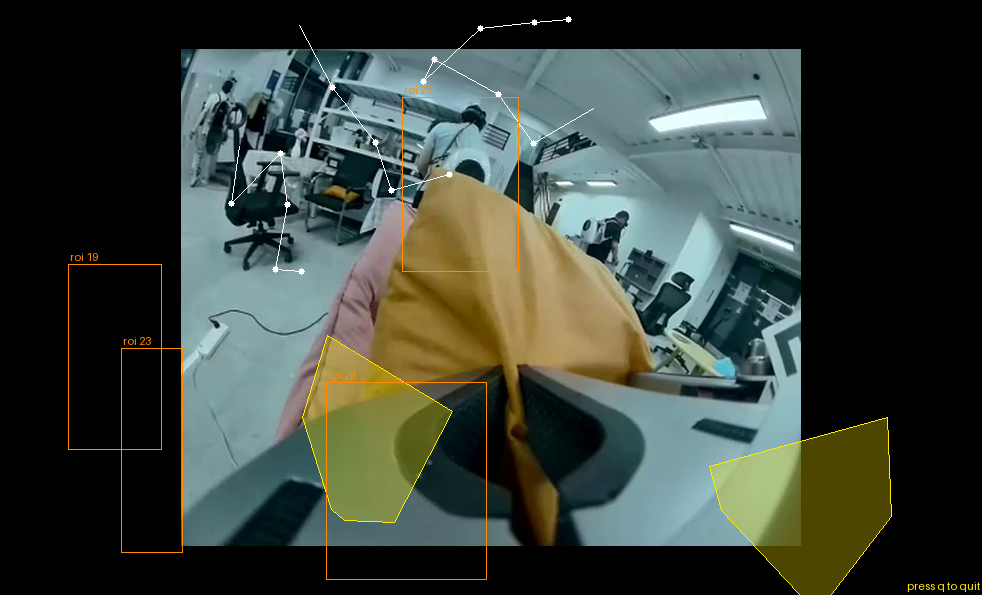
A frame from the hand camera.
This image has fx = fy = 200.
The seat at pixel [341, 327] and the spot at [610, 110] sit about 140 inches from each other.
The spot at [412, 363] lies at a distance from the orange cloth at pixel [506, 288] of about 3 inches.
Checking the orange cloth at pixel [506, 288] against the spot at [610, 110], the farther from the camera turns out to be the spot at [610, 110].
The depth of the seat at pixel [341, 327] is 15 inches.
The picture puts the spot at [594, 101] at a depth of 68 inches.
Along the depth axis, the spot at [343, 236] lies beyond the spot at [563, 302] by 71 inches.
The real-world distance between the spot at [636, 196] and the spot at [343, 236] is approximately 208 inches.
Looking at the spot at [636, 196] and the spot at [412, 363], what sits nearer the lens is the spot at [412, 363].
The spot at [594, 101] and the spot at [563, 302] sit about 132 inches from each other.
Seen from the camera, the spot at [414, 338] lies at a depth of 5 inches.
